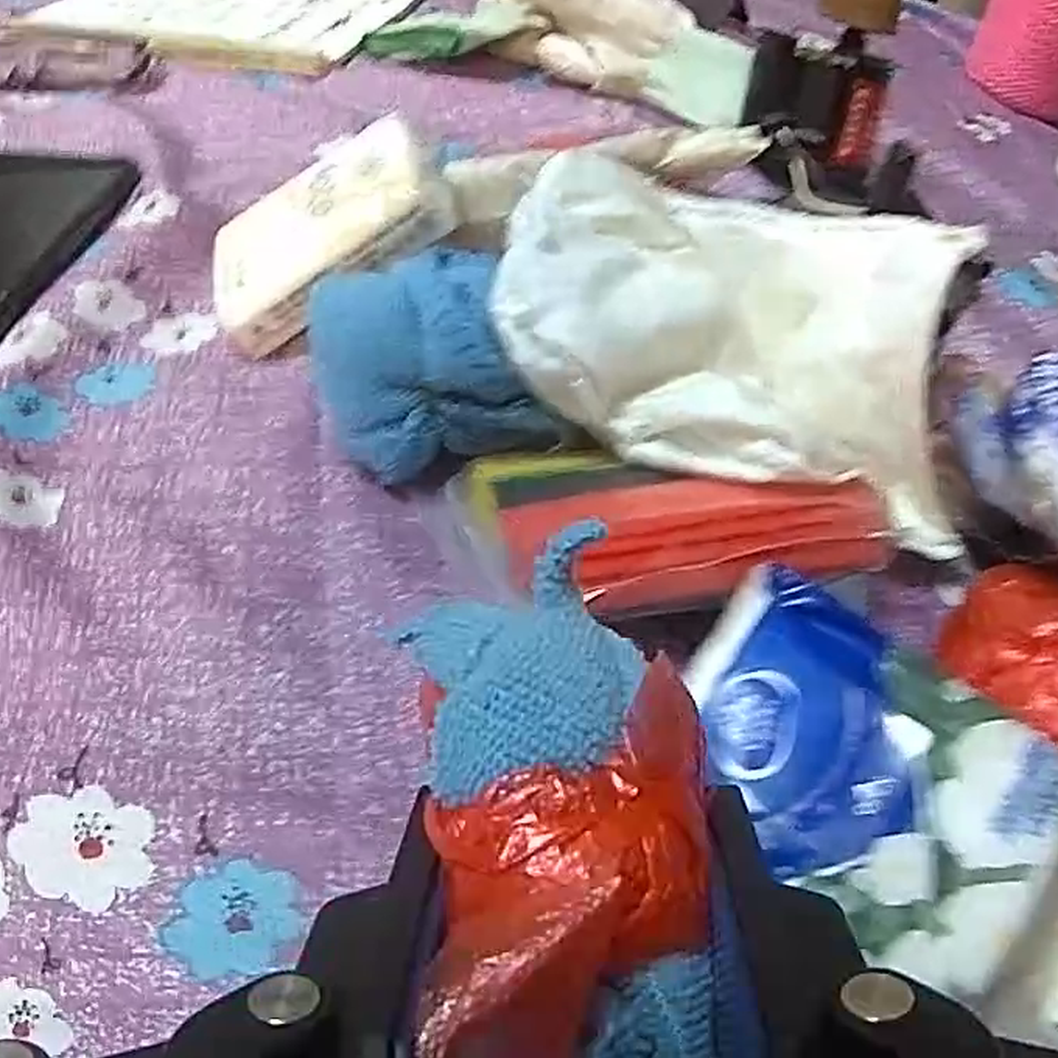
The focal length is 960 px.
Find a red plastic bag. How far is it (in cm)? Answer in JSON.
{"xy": [570, 876], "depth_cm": 8.9}
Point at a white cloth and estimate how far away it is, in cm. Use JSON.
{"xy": [708, 335], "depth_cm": 20.6}
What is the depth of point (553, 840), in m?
0.091
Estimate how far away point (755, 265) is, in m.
0.219
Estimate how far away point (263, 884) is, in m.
0.151
